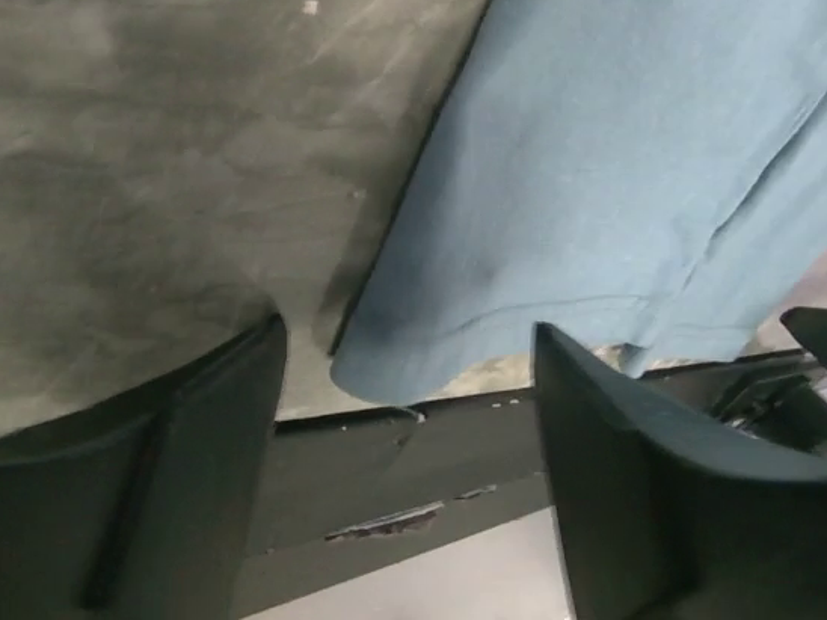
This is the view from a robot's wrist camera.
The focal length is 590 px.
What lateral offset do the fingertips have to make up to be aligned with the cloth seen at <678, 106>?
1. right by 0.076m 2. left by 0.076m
1. right by 0.076m
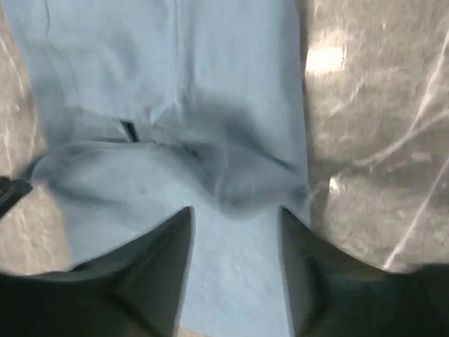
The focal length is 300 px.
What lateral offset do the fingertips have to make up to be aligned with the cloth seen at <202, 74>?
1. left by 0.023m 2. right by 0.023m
1. left by 0.023m
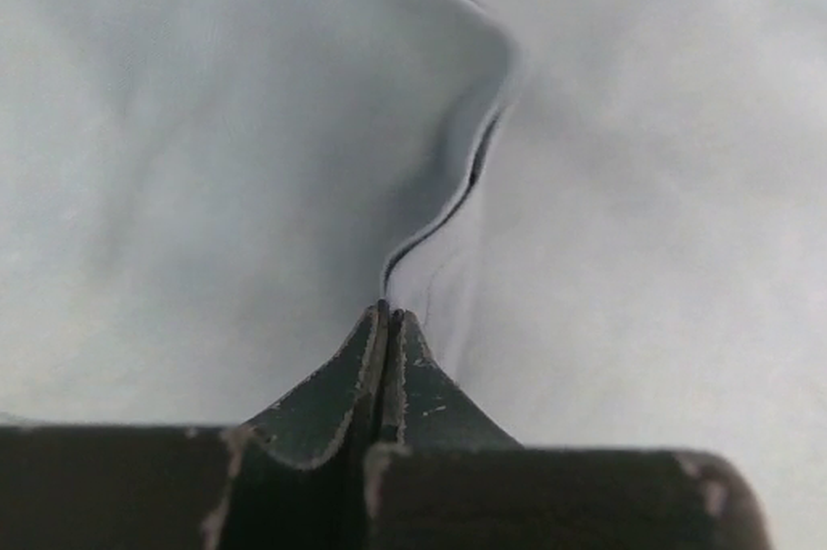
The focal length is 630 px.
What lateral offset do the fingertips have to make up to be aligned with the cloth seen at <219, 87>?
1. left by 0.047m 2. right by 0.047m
1. left by 0.047m
